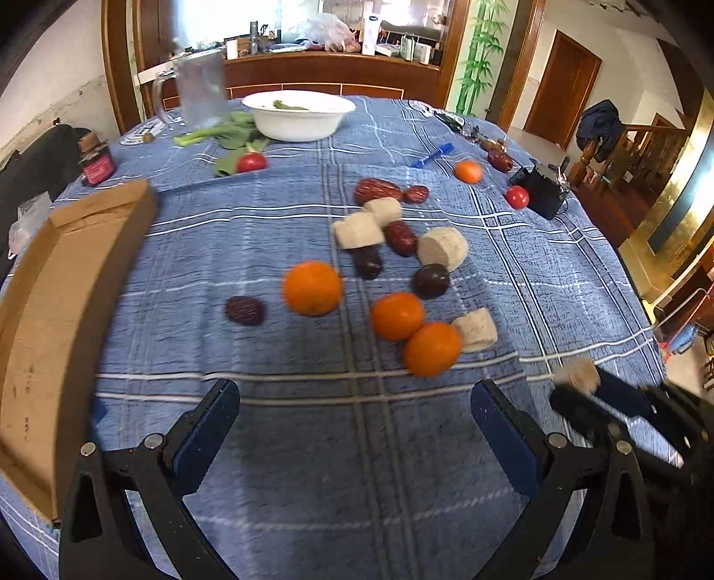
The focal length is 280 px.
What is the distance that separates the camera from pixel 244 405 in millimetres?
138

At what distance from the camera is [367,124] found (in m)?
0.370

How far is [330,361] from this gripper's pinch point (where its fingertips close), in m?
0.032

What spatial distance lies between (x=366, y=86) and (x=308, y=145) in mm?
631

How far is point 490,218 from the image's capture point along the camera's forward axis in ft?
0.832

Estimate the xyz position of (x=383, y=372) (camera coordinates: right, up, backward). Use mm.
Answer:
(17, -42, -158)

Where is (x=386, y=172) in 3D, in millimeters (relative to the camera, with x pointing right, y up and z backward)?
(32, 133, -263)

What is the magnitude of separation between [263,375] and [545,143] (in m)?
5.014

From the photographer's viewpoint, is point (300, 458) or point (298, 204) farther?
point (298, 204)

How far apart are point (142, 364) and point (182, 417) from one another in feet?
0.355

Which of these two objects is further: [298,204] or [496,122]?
[496,122]

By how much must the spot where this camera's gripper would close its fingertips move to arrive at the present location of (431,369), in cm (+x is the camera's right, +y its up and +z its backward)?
(4.2, -0.3, -1.2)

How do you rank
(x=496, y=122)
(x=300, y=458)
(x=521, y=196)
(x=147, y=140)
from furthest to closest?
1. (x=496, y=122)
2. (x=147, y=140)
3. (x=521, y=196)
4. (x=300, y=458)

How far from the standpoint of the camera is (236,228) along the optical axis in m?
0.213

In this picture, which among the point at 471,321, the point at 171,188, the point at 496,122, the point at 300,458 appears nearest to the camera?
the point at 300,458

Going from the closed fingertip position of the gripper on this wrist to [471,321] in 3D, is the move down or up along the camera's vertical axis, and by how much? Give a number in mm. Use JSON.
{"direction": "up", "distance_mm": 22}

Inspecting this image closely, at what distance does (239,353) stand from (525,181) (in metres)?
0.376

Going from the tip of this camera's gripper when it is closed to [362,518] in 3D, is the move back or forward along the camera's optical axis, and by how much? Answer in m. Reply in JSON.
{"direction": "back", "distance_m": 0.022}

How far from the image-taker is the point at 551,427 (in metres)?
0.140

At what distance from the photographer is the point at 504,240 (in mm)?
243

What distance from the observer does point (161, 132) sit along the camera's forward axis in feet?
1.170

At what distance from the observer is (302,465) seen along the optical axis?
0.404 feet

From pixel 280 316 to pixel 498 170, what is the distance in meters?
0.375

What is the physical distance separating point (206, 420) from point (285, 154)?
1.020 feet

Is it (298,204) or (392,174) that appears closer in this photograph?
(298,204)

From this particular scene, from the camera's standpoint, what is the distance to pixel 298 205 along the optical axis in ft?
0.778

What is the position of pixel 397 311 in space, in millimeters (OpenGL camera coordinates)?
(23, -6, -151)
